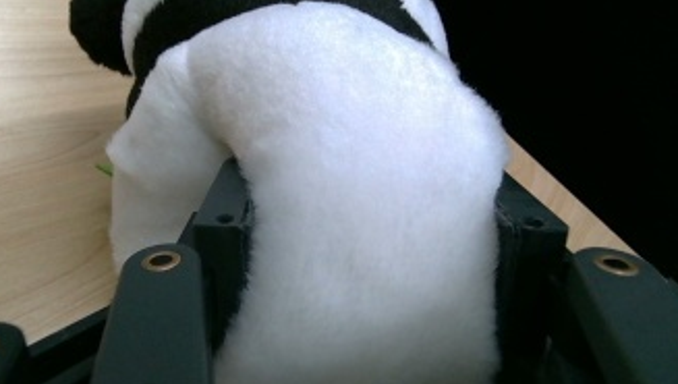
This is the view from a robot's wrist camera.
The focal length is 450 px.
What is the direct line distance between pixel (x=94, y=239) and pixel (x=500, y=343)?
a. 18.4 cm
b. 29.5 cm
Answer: a
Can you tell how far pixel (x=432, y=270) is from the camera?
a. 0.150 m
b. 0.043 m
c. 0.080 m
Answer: c
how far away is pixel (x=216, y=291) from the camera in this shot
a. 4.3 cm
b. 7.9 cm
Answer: b
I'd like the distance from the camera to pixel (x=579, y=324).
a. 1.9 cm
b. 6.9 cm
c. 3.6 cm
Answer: b
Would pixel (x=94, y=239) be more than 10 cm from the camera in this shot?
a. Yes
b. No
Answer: a
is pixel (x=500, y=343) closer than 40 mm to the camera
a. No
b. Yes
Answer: a
